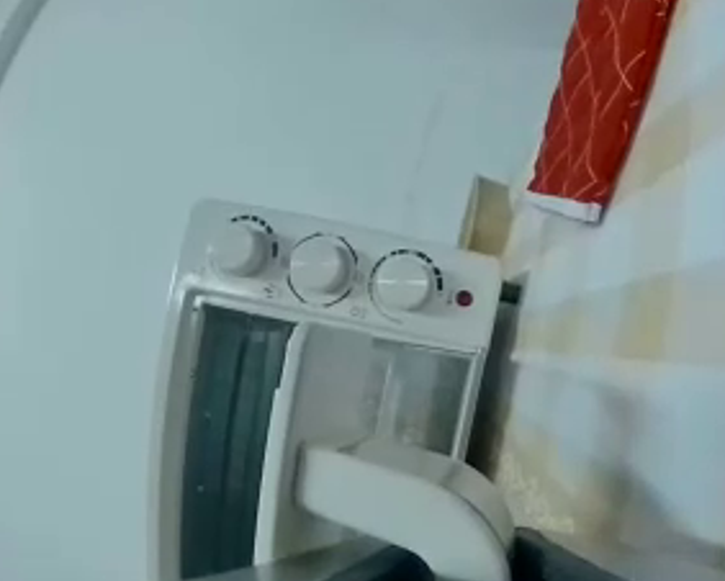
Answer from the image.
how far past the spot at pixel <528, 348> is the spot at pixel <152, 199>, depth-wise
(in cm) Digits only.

52.0

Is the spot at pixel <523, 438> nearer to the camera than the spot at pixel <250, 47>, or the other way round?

spot at pixel <523, 438>

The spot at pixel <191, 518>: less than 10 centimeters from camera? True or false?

False.

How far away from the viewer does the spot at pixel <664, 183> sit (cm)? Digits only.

11.1

